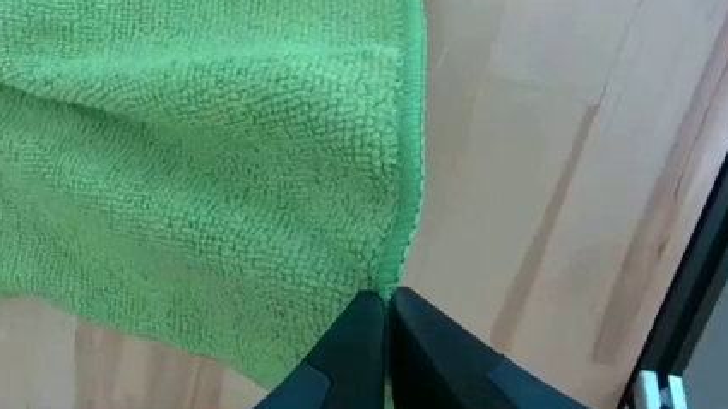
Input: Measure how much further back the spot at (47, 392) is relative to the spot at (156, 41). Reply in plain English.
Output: 0.037 m, approximately.
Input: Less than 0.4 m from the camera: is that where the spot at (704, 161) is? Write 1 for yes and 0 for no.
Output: 1
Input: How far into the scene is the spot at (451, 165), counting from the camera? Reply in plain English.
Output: The spot at (451, 165) sits about 0.206 m away.
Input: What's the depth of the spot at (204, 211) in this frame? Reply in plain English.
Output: It's roughly 0.151 m from the lens.
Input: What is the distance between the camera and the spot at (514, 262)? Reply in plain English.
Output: The depth is 0.219 m.
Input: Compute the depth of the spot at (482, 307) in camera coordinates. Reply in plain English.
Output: Approximately 0.222 m.
